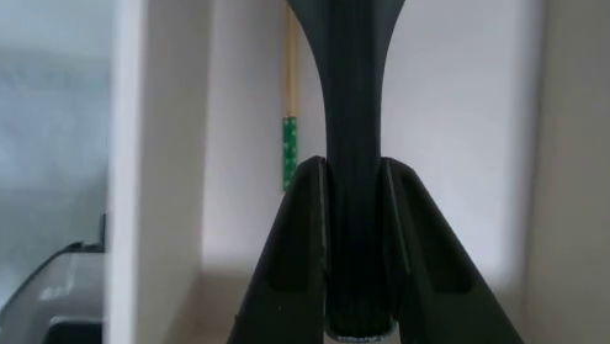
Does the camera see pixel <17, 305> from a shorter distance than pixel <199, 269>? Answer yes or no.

no

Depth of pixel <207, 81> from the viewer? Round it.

40 cm

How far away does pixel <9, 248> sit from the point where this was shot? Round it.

84 cm

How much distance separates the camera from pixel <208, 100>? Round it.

40 cm

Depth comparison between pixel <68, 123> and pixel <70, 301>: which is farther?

pixel <68, 123>

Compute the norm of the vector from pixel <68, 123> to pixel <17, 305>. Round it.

36 cm

